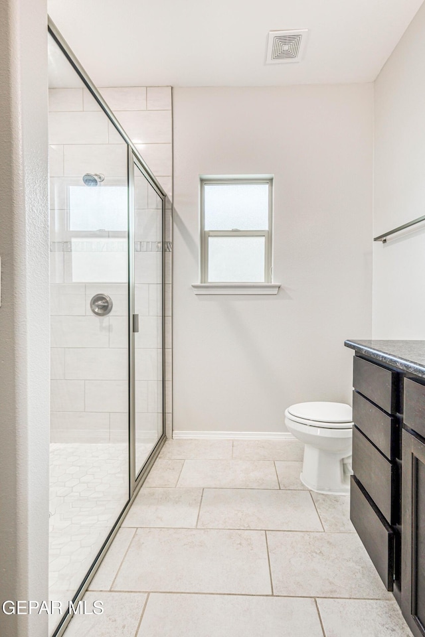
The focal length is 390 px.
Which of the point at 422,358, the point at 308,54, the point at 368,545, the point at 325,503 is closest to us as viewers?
the point at 422,358

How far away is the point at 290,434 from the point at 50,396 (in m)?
2.09

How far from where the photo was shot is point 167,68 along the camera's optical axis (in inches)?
99.3

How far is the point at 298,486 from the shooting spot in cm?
215

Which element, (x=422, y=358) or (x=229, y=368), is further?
(x=229, y=368)

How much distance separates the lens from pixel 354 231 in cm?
273

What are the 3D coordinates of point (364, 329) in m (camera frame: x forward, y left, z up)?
(2.75, -1.08, -0.08)

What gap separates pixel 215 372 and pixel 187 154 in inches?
62.5

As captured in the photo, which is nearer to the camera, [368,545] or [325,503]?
[368,545]

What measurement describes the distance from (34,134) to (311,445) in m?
1.91

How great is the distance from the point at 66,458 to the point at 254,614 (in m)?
0.80

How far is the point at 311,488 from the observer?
2.12 metres

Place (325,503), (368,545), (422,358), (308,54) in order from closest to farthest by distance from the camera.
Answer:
(422,358) → (368,545) → (325,503) → (308,54)

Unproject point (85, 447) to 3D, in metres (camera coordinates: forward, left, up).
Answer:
(1.41, 0.46, -0.47)

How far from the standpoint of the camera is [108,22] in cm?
210

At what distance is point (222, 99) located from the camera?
2742 millimetres

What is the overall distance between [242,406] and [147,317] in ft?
3.36

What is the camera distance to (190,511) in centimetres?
189

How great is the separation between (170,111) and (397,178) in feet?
5.25

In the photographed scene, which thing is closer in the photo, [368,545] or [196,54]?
[368,545]

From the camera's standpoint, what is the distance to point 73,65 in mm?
1273

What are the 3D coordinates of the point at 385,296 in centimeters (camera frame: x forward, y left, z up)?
(251, -112, 14)

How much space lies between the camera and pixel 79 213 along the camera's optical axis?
4.60ft
